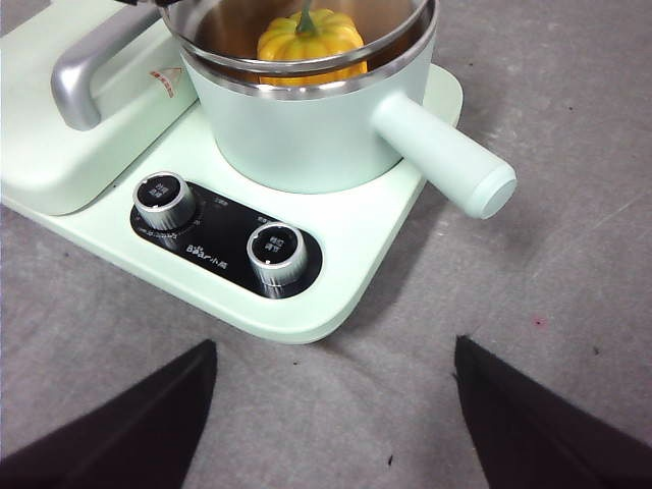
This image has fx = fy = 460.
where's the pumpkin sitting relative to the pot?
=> The pumpkin is inside the pot.
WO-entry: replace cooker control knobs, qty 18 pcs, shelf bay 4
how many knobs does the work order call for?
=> 18 pcs
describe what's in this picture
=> A pale green electric cooker with two control knobs and a handled pot holding a yellow toy-like pumpkin sits on a grey surface, with two dark gripper fingers in the foreground.
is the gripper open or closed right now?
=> The gripper is open, with a wide gap between its two fingers.
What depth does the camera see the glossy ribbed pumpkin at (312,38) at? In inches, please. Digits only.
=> 12.2
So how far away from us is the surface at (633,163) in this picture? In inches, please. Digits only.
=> 14.8
